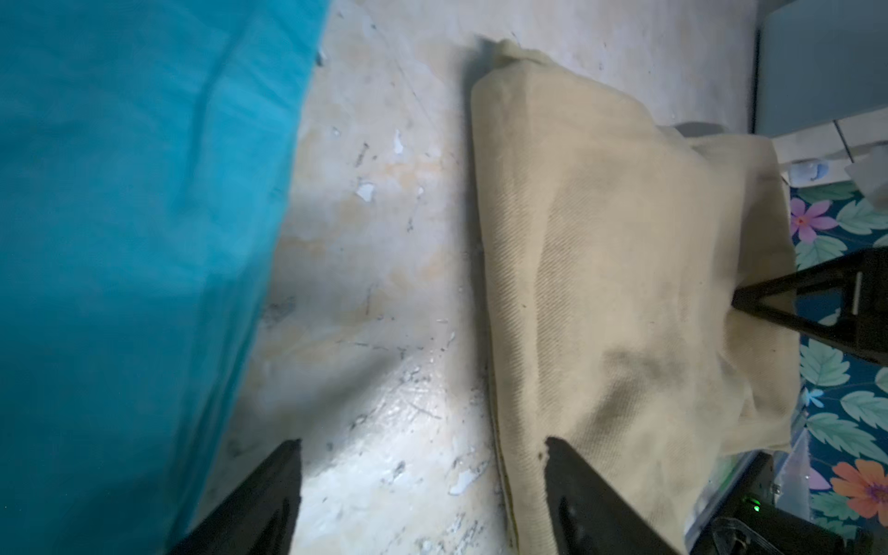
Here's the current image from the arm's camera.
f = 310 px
**Question:** How far the fingers are from the turquoise cloth at (152,95)? Reply in plain English.
**Answer:** 4.3 in in a straight line.

